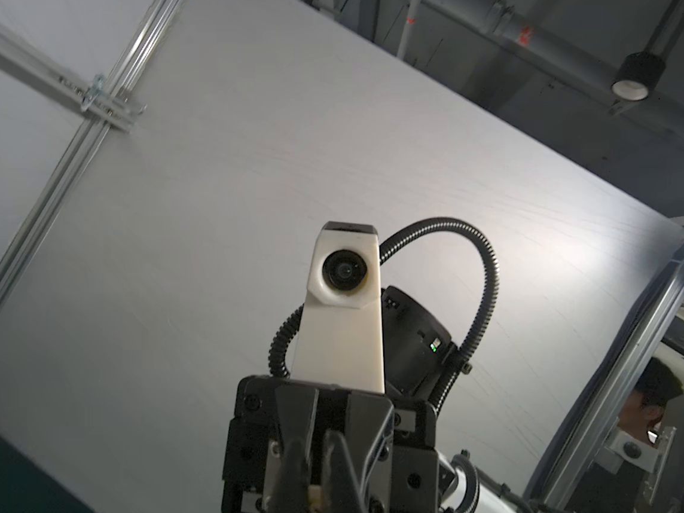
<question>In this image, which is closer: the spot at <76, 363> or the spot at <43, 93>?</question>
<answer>spot at <43, 93></answer>
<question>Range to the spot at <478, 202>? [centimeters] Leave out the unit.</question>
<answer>75.1</answer>
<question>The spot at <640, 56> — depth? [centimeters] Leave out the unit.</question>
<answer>195.3</answer>
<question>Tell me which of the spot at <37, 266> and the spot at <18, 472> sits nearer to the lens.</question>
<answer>spot at <18, 472></answer>
